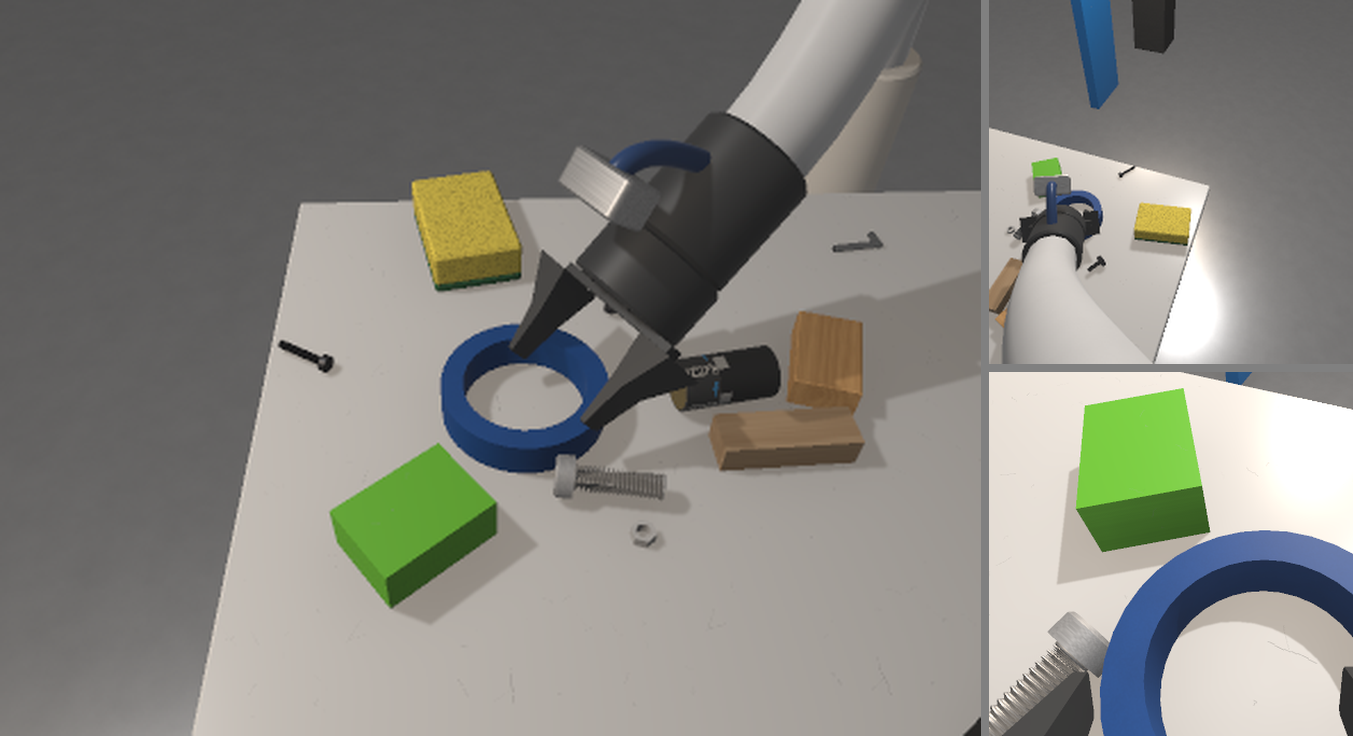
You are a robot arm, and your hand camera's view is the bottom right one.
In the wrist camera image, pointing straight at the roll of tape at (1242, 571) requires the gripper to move up.
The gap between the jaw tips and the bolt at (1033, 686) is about 2.4 in.
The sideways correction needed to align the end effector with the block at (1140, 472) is 1.2 in left.
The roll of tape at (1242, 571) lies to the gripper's right.
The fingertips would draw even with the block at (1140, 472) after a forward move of 2.8 in.
